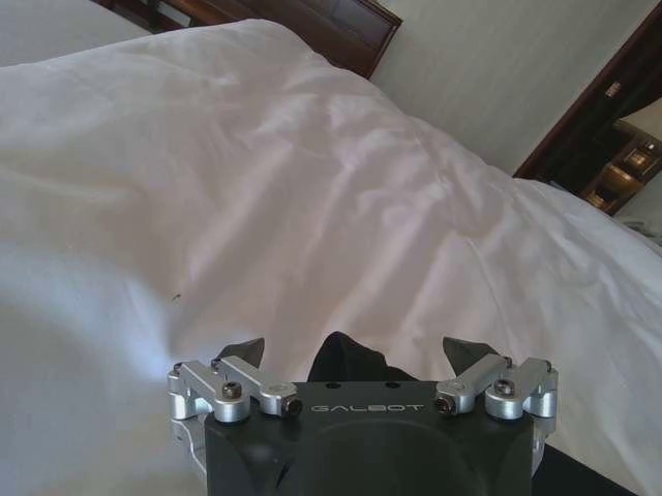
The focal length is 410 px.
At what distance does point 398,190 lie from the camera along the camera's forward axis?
0.557 m

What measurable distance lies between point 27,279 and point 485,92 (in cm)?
355.8

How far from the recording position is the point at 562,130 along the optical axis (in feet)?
10.534

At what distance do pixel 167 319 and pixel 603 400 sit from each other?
41.4 centimetres

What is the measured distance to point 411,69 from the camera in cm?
312.1

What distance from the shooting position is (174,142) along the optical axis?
1.029ft

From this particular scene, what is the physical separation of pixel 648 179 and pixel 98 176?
2.864 m

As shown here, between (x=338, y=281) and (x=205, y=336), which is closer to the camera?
(x=205, y=336)

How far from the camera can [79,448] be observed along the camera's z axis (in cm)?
14.5

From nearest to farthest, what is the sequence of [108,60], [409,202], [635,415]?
1. [108,60]
2. [635,415]
3. [409,202]

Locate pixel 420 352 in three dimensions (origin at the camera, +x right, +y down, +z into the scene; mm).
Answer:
(63, 71, 292)

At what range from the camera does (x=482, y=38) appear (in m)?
3.004

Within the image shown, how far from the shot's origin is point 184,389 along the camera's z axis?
0.144 m

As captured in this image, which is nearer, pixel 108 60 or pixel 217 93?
pixel 108 60

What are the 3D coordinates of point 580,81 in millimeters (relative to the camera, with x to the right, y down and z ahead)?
(1928, -1345, 3150)

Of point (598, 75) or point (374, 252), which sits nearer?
point (374, 252)

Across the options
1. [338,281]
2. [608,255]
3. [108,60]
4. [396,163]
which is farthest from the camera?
[608,255]

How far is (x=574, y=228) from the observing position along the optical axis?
1.141 metres

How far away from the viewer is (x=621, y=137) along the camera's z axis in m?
3.105

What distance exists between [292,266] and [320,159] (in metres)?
0.226

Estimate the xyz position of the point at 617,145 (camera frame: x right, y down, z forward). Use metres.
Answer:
(2.205, -0.844, 3.144)

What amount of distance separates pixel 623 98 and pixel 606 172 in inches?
49.31

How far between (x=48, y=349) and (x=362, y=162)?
476mm
